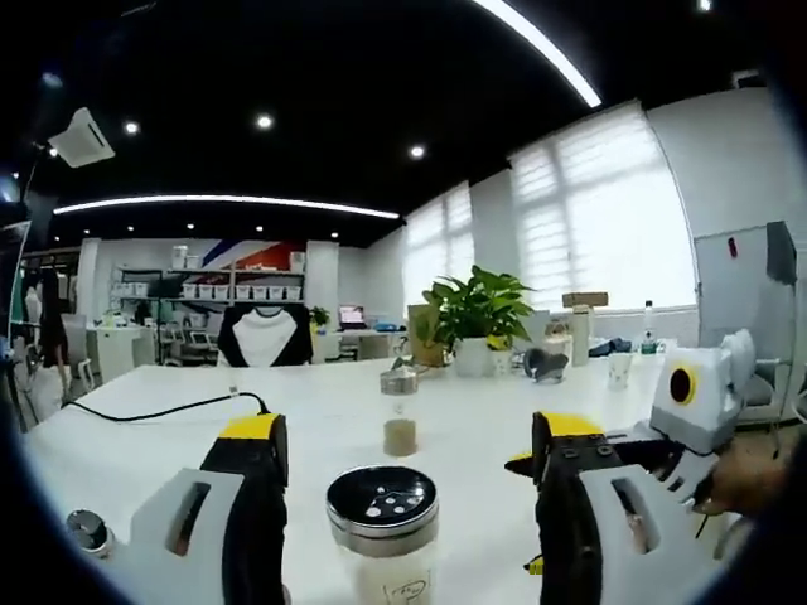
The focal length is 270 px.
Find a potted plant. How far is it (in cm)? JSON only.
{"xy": [492, 311], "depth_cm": 79.4}
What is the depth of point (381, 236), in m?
5.151
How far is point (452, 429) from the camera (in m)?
0.426
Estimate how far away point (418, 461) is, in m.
0.318
